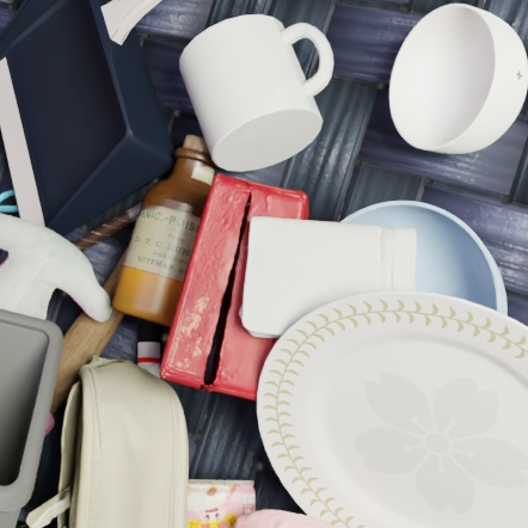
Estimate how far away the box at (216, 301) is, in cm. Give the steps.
Opposite edges: (263, 184), (205, 389)
True span ≈ 15.9 cm
Span in pixels = sqrt((263 - 205)^2 + (389 - 184)^2) = 213 px
Focal length ≈ 1100 px
Depth = focal length * true span / span in pixels = 1100 * 15.9 / 213 = 82.1 cm
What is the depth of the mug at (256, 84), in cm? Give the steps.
Opposite edges: (253, 14), (253, 171)
True span ≈ 12.5 cm
Span in pixels = 171 - 14 = 157 px
Depth = focal length * true span / span in pixels = 1100 * 12.5 / 157 = 87.6 cm
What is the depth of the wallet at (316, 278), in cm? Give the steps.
Opposite edges: (244, 277), (415, 277)
True span ≈ 11.5 cm
Span in pixels = 415 - 244 = 171 px
Depth = focal length * true span / span in pixels = 1100 * 11.5 / 171 = 74.0 cm
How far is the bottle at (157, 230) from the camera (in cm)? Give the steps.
Opposite edges: (193, 134), (138, 318)
True span ≈ 15.8 cm
Span in pixels = sqrt((193 - 138)^2 + (318 - 134)^2) = 192 px
Depth = focal length * true span / span in pixels = 1100 * 15.8 / 192 = 90.5 cm
